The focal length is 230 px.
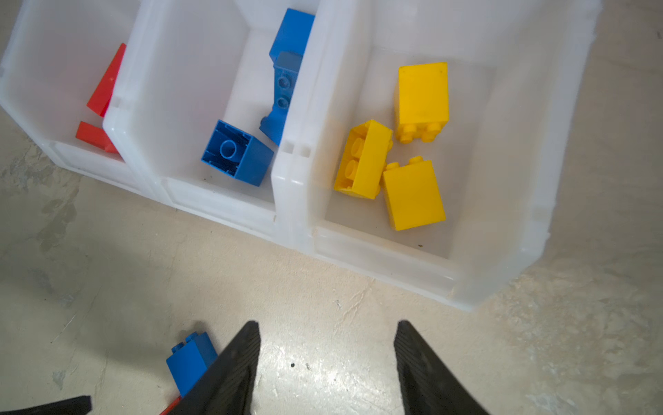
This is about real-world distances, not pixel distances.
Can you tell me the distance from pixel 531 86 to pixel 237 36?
0.746 feet

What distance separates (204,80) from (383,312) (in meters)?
0.230

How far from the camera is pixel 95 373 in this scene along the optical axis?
22.9 cm

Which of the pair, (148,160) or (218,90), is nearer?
(148,160)

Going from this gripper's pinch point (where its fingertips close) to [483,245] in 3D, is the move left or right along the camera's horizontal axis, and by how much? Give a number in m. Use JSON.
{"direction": "right", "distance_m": 0.089}

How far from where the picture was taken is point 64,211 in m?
0.255

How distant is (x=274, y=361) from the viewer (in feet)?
0.652

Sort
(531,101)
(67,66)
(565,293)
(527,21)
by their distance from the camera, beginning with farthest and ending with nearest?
(67,66) > (565,293) > (527,21) > (531,101)

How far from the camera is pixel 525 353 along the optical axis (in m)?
0.167

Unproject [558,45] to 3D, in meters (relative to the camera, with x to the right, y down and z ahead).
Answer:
(0.110, -0.071, 0.111)

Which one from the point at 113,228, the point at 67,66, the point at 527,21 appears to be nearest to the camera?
the point at 527,21

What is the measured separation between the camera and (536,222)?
0.104 meters

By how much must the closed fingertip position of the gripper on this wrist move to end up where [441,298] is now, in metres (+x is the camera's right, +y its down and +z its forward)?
(0.074, 0.006, 0.055)

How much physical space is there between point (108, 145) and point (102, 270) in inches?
4.95

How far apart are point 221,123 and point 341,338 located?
0.184 meters

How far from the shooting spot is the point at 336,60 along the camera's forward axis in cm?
12.7

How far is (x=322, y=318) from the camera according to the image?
19.5 centimetres

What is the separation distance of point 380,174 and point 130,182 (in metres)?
0.205

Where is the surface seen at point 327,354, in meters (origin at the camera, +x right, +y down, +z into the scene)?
(-0.001, 0.115, 0.191)

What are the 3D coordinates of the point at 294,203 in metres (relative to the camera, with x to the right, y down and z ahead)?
(-0.020, -0.001, 0.136)

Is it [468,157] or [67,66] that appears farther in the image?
[67,66]

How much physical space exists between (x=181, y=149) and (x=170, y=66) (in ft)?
0.183

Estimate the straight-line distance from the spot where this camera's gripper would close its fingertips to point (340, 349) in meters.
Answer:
0.113

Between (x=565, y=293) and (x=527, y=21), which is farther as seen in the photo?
(x=565, y=293)

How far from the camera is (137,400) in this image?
0.218 m

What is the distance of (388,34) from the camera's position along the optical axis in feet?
0.599

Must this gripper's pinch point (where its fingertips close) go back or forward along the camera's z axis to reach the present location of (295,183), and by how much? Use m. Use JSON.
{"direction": "forward", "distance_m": 0.031}
